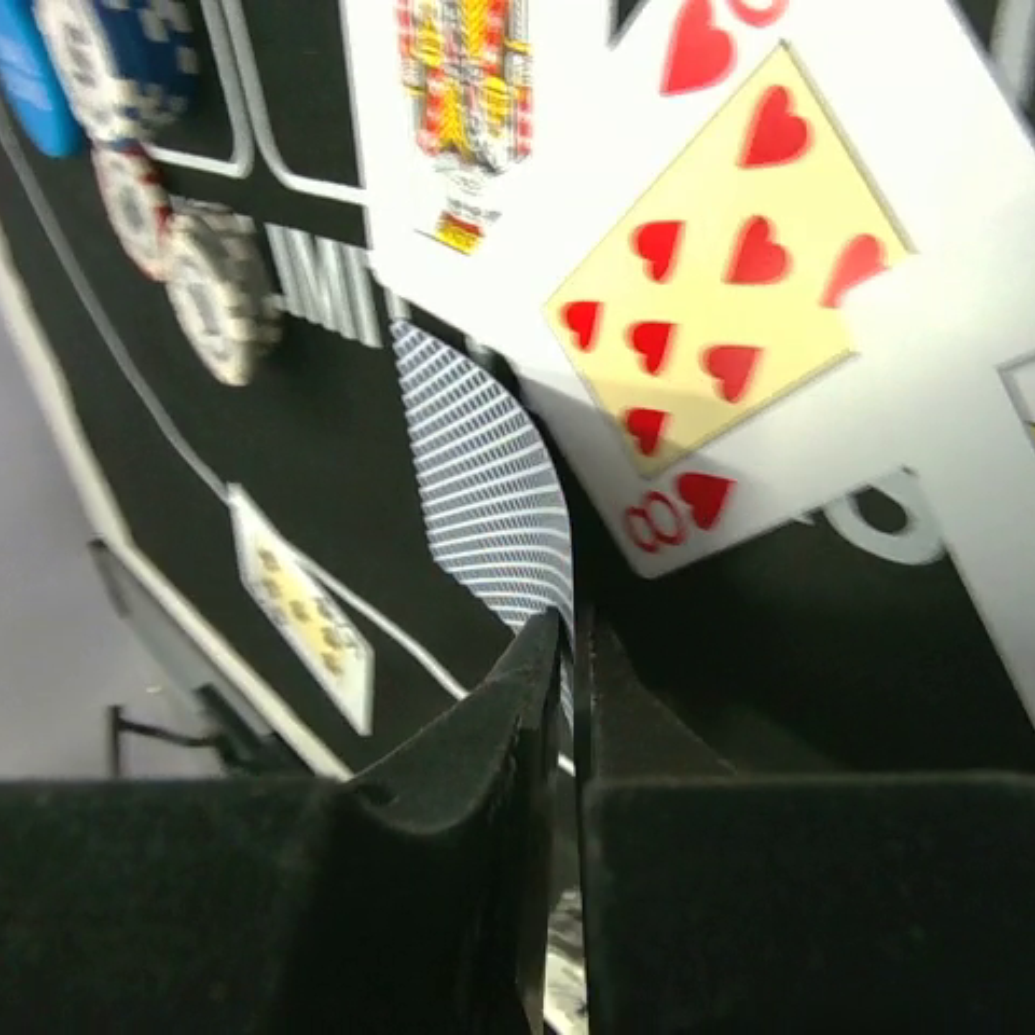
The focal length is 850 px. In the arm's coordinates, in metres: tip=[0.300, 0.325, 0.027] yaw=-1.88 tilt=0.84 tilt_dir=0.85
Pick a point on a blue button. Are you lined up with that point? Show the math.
Blue button: at (11, 37)
Going straight down, the gripper lands at: (620, 602)
Gap right in the picture ≈ -0.250 m
Gap up in the picture ≈ 0.086 m
Picture right, in the arm's axes = (cos(yaw), sin(yaw)) = (cos(-1.88), sin(-1.88)) = (-0.304, -0.953)
Picture up, in the arm's axes = (-sin(yaw), cos(yaw)) = (0.953, -0.304)
Move = gap right × picture right + gap up × picture up = -0.250 × (-0.304, -0.953) + 0.086 × (0.953, -0.304) = (0.158, 0.212) m
New position = tip + move = (0.300, 0.325) + (0.158, 0.212) = (0.458, 0.537) m
Length of the move = √(0.158² + 0.212²) = 0.264 m
Lined up (within 0.02 m)? 0.264 ≥ 0.02, so no
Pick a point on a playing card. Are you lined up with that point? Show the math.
Playing card: at (290, 598)
Going straight down, the gripper lands at: (620, 602)
Gap right in the picture ≈ -0.173 m
Gap up in the picture ≈ -0.094 m
Picture right, in the arm's axes = (cos(yaw), sin(yaw)) = (cos(-1.88), sin(-1.88)) = (-0.304, -0.953)
Picture up, in the arm's axes = (-sin(yaw), cos(yaw)) = (0.953, -0.304)
Move = gap right × picture right + gap up × picture up = -0.173 × (-0.304, -0.953) + (-0.094) × (0.953, -0.304) = (-0.037, 0.193) m
New position = tip + move = (0.300, 0.325) + (-0.037, 0.193) = (0.263, 0.518) m
Length of the move = √((-0.037)² + 0.193²) = 0.197 m
Lined up (within 0.02 m)? 0.197 ≥ 0.02, so no
